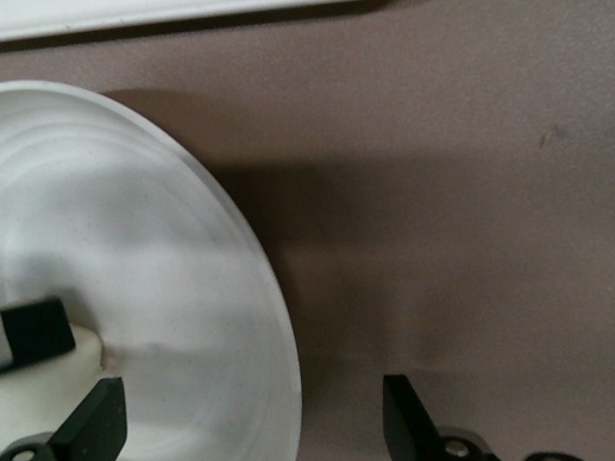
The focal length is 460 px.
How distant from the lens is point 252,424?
0.579 ft

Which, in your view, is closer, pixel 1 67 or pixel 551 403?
pixel 551 403

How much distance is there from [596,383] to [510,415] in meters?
0.027

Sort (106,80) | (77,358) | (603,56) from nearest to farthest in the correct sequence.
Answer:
(603,56) < (106,80) < (77,358)

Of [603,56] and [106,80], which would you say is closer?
[603,56]

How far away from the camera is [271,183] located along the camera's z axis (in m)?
0.156

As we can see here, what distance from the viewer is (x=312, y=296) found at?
0.162 meters

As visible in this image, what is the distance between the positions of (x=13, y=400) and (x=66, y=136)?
0.349 ft

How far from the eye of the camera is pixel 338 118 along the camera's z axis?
0.472 feet

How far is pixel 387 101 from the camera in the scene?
13.8cm

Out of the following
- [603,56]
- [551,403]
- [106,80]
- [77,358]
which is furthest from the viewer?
[77,358]

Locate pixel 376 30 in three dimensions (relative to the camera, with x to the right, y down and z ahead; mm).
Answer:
(20, -59, 135)

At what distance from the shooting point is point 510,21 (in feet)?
0.408

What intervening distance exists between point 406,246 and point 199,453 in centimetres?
12.5

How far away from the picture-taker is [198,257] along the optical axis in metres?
0.169

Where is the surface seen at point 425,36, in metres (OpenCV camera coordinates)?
(0.034, -0.056, 0.131)

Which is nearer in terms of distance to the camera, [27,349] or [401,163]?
[401,163]

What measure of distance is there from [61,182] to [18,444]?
0.352ft

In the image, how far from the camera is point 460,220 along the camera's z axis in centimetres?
14.0

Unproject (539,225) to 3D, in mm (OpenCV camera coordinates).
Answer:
(66, -2, 134)

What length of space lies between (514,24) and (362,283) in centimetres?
8.8

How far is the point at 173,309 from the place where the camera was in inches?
7.08

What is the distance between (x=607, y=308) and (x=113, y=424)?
0.149 meters
